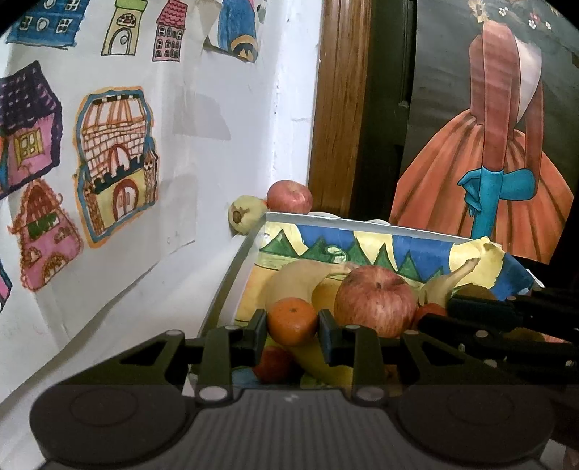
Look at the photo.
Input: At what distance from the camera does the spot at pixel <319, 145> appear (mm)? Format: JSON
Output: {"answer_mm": 411}
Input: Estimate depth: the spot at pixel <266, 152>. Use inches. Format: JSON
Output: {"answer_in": 16.5}
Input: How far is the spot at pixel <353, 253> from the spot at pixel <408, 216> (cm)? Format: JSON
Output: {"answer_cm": 39.6}
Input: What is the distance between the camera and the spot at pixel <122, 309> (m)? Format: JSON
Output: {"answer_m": 0.185}
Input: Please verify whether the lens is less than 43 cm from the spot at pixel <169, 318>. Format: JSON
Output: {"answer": true}
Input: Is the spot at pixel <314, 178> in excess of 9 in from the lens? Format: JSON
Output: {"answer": true}
